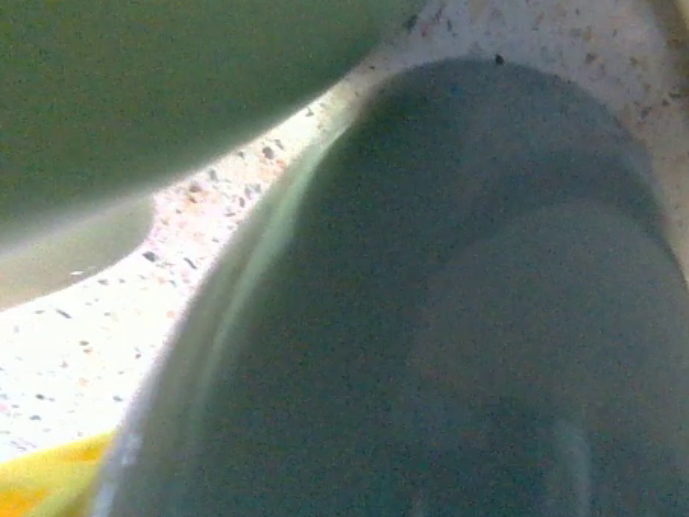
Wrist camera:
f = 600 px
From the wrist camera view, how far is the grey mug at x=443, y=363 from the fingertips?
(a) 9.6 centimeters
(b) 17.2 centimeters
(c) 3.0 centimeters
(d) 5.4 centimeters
(c)
